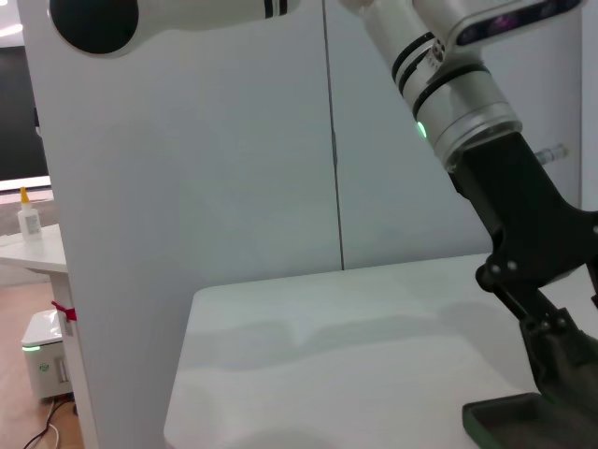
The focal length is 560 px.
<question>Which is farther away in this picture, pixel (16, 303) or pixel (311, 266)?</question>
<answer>pixel (16, 303)</answer>
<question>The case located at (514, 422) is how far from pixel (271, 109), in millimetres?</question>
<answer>536</answer>
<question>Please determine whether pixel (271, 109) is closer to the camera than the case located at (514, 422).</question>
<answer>No</answer>
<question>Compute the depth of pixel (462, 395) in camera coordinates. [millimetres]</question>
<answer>494</answer>
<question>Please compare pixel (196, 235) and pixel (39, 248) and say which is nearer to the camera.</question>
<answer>pixel (196, 235)</answer>
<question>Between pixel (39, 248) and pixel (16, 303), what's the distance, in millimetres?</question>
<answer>1809</answer>
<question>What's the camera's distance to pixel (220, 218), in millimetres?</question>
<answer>842</answer>
